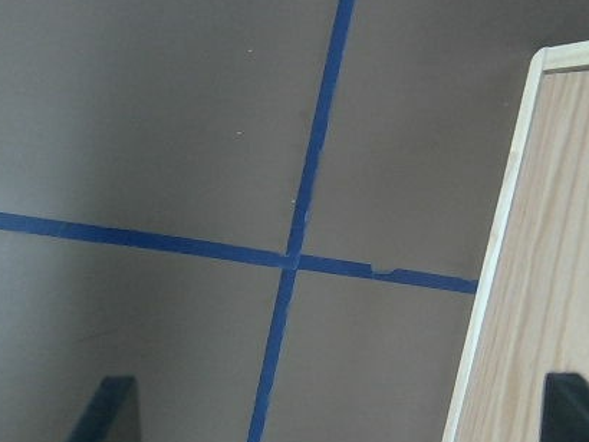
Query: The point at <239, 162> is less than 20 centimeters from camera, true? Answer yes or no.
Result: No
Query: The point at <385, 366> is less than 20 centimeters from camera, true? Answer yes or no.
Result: No
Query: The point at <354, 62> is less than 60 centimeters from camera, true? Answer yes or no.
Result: Yes
